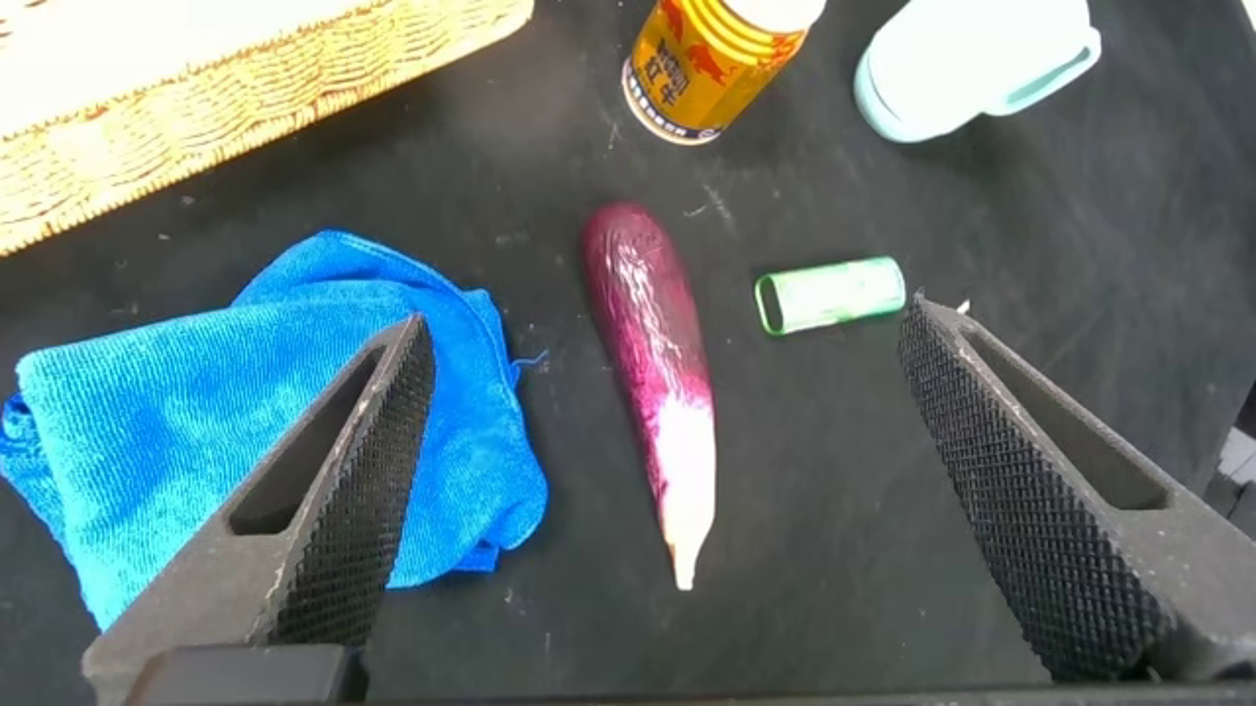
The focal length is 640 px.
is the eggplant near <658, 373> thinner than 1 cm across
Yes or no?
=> No.
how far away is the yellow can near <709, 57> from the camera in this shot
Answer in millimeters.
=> Its depth is about 282 mm.
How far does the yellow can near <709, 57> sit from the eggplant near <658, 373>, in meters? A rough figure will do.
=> It comes to 0.14 m.
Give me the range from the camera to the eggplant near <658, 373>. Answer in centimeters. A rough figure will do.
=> I'd estimate 27 cm.
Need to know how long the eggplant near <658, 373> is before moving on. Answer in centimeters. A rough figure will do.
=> I make the eggplant near <658, 373> about 15 cm.
